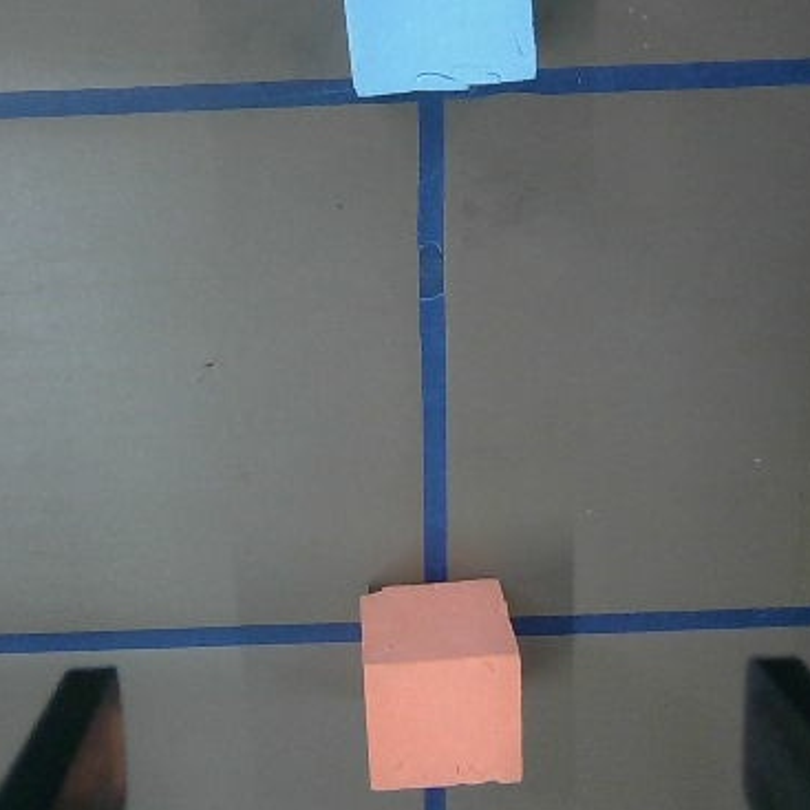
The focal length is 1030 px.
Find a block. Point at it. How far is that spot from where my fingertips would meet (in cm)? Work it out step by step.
Where the fingertips would meet: pixel (426, 685), depth ~ 16.0 cm
Block: pixel (442, 667), depth ~ 39.6 cm
Ahead = object depth - fingertip depth = 39.6 - 16.0 = 23.6 cm
Right of the fingertips ~ 2.3 cm
Down from the fingertips ~ 7.8 cm
Distance = sqrt(ahead**2 + right**2 + down**2) = sqrt(23.6**2 + 2.3**2 + 7.8**2) = 25.0 cm
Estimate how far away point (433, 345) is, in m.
0.423
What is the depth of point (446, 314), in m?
0.419
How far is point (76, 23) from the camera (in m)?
0.387
